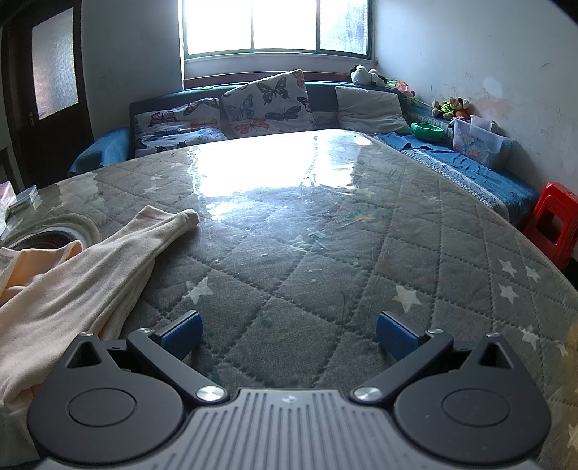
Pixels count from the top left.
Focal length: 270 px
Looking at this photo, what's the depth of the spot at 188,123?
The estimated depth of the spot at 188,123 from the camera is 1.55 metres.
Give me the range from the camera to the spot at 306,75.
From the viewpoint of this photo, the spot at 306,75 is 2.11 metres away.
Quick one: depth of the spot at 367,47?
The spot at 367,47 sits 2.40 metres from the camera.
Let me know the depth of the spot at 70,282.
Seen from the camera, the spot at 70,282 lies at a depth of 0.16 metres.
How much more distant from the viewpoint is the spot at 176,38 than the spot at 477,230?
The spot at 176,38 is farther from the camera than the spot at 477,230 by 1.14 metres.
